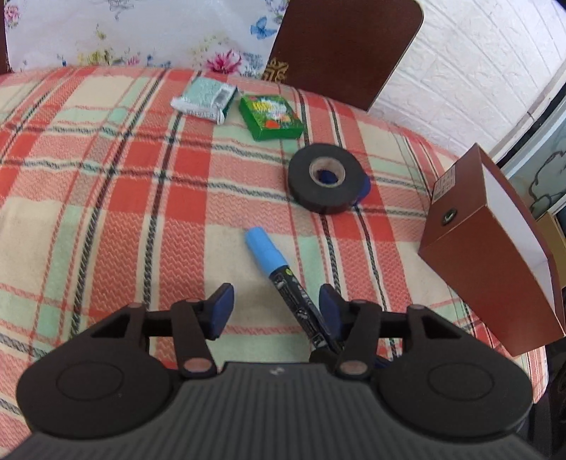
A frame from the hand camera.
Which lies at a shorter distance from the camera: the table at (x=105, y=212) or the open box at (x=495, y=255)? Tell me briefly.
=> Looks like the table.
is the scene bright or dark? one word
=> Bright
Is the packet at (x=205, y=99) more than 0.51 m from where the picture was taken? (yes/no)
=> No.
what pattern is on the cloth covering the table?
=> plaid with dashed dark lines
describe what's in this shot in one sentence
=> Black gripper fingers reach toward a slim blue-and-black object on a cloth-covered table, with a black roll, two small packets and an open brown box around it.
